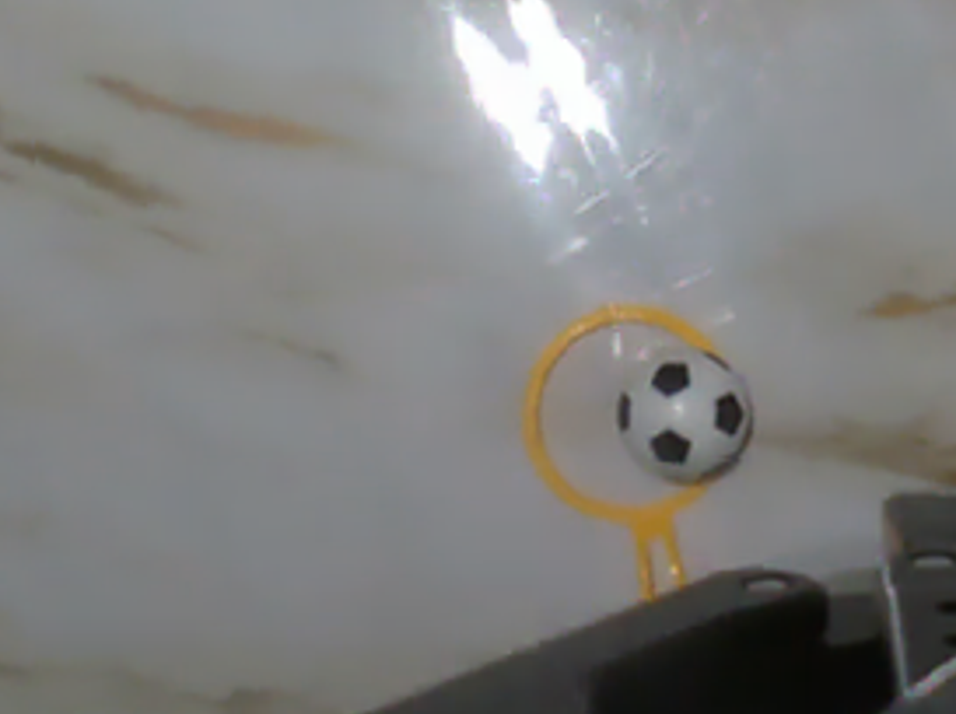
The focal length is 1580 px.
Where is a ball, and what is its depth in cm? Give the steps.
Pixel: (688, 404)
Opposite edges: (636, 379), (736, 454)
Size in the image = sqrt((736 - 636)**2 + (454 - 379)**2) = 125 px
True size ~ 3.3 cm
Depth = focal length * true size / size in the image = 1580 * 3.3 / 125 = 41.7 cm
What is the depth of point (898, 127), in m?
0.449
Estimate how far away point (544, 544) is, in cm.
44.1
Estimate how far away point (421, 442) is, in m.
0.443
